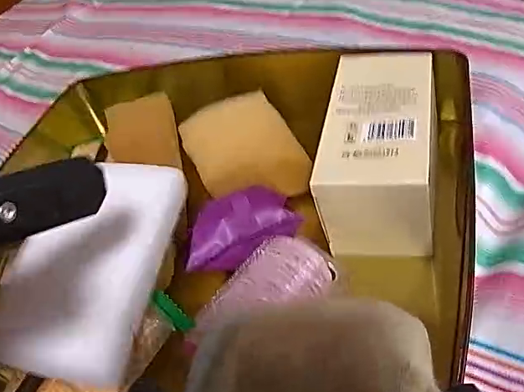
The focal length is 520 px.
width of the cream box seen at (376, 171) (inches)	2.0
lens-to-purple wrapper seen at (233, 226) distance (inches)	8.8
